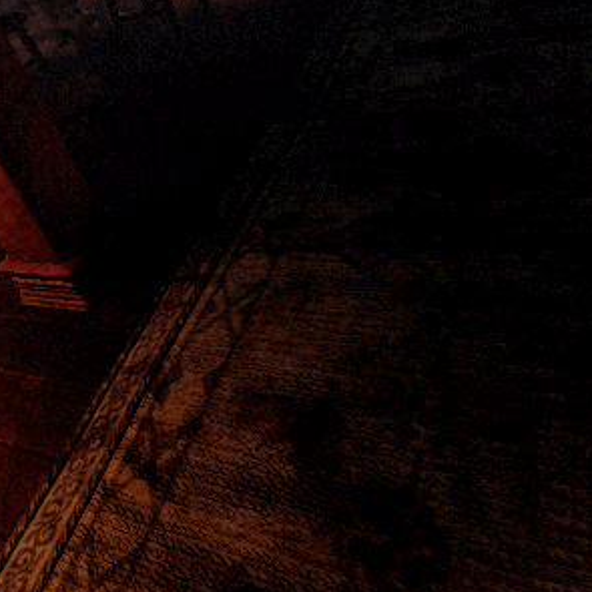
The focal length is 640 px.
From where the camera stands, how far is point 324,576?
1459 mm

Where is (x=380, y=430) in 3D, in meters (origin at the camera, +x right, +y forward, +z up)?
(0.18, 1.67, -0.32)

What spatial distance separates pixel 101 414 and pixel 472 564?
1.07m

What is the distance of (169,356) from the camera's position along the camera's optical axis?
2.00 meters

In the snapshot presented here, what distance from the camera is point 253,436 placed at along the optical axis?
1733 mm

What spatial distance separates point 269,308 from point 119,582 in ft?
2.95

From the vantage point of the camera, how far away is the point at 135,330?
215 centimetres

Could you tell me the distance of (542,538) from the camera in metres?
1.44

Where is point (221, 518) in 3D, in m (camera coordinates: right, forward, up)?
(-0.20, 1.59, -0.53)

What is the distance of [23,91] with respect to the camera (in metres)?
1.94

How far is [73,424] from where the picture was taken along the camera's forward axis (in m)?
1.93

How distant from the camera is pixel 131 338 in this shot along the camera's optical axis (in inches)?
83.9

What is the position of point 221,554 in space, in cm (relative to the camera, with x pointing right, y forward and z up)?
(-19, 153, -59)

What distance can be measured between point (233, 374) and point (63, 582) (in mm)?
704

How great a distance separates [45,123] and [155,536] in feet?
4.48

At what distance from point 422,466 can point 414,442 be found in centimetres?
6

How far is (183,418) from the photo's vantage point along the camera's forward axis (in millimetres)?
1818
